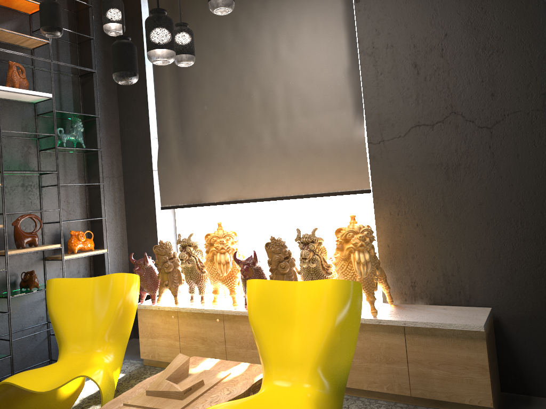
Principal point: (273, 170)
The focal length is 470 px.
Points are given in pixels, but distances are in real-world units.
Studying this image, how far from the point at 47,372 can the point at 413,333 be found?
2.24 m

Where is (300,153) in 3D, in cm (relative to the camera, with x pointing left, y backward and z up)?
(-23, -390, 14)

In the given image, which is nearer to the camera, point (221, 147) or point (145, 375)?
point (145, 375)

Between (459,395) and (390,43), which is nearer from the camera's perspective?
(459,395)

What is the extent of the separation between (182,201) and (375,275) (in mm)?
2217

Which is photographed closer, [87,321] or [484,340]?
[484,340]

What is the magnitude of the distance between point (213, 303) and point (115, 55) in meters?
2.09

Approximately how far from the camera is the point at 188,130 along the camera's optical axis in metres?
4.50

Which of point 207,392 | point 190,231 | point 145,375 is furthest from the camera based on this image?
point 190,231

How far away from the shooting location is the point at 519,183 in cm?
290

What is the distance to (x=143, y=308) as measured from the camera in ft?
12.9

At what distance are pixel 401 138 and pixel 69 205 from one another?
3222 millimetres

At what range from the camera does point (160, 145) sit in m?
4.72

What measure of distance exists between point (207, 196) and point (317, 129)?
4.16ft

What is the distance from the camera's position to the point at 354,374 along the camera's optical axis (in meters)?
3.01

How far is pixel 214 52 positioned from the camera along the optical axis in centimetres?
436

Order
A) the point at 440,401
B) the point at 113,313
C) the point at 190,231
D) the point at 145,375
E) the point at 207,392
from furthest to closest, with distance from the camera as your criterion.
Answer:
the point at 190,231 → the point at 145,375 → the point at 113,313 → the point at 440,401 → the point at 207,392

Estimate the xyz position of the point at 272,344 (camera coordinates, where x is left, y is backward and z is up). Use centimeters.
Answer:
(0, -246, -91)

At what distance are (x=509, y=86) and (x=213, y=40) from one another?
258 centimetres

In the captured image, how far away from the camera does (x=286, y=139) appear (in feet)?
13.0

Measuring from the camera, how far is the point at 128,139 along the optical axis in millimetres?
4938

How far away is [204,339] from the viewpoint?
3.64 m

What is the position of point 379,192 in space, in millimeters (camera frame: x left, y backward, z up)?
(-754, -3344, -157)
